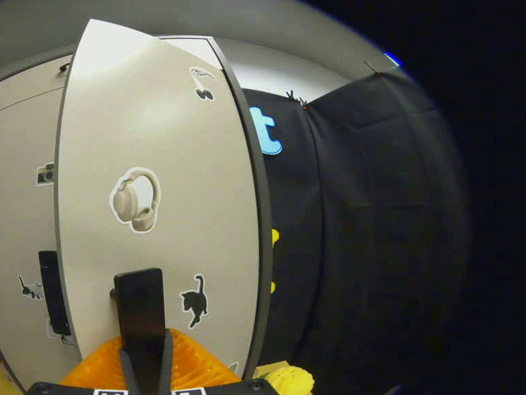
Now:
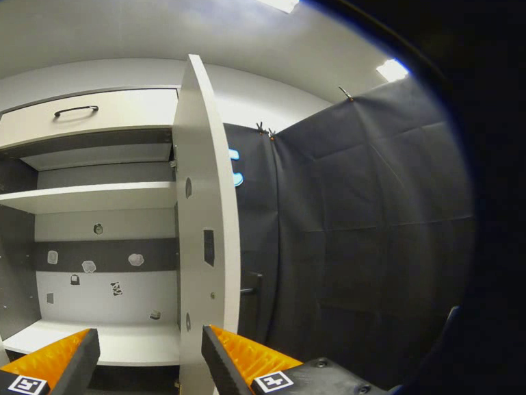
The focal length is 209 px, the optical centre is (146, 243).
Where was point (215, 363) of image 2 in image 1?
on the gripper
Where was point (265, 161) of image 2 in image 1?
[301, 130]
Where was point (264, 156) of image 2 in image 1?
[299, 125]
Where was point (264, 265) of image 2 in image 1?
[308, 244]
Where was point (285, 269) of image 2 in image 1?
[329, 250]
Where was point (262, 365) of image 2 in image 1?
on the gripper
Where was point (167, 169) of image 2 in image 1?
hidden
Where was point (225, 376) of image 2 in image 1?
on the gripper
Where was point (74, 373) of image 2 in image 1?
on the gripper
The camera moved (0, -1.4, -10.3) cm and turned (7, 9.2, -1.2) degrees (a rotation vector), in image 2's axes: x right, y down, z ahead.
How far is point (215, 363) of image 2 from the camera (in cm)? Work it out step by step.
Same point in image 1: it moves with the camera, so can't triangulate
Estimated depth ≈ 9.9 cm
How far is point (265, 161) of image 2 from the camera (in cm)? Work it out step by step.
Same point in image 1: (301, 130)
Lens distortion: too large to triangulate
Estimated depth ≈ 73.5 cm
